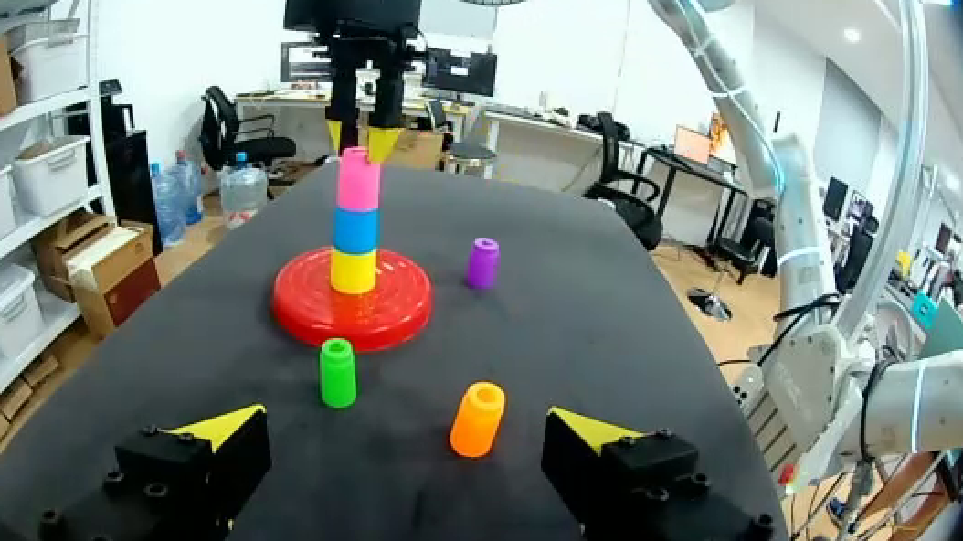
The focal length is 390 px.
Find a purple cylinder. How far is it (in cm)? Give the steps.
Position in the image: (483, 256)
Edges: (479, 288), (487, 238)
Apparent size = √((487 - 479)² + (288 - 238)²) = 51 px
Real size ≈ 6.3 cm
Depth = focal length × real size / apparent size = 390 × 6.3 / 51 = 48.2 cm
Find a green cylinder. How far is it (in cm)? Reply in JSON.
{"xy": [337, 362], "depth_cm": 27.2}
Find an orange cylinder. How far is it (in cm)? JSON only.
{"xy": [483, 403], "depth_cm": 24.4}
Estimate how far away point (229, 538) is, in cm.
17.6
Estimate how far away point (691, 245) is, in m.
2.924
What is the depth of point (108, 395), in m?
0.246
